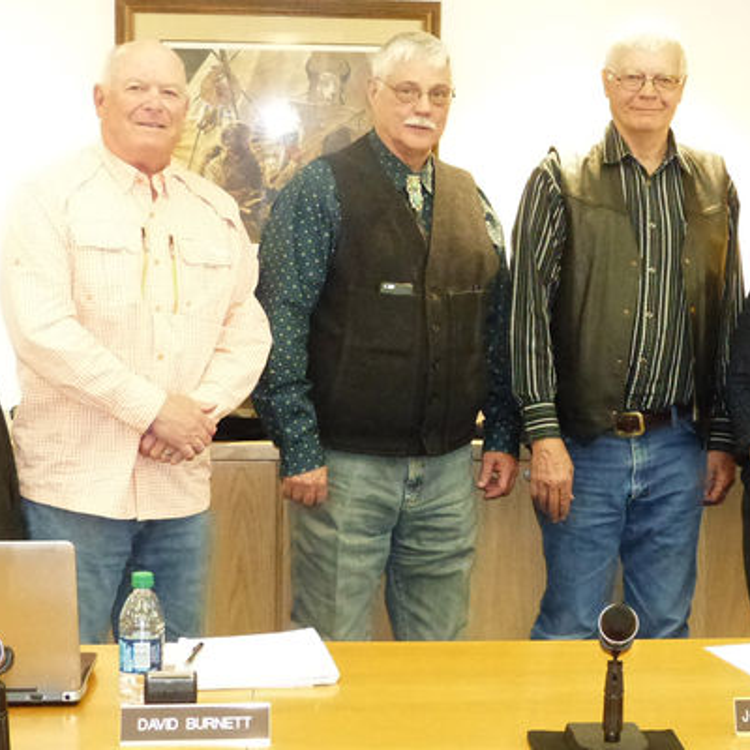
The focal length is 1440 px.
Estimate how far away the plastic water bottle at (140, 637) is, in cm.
198.4
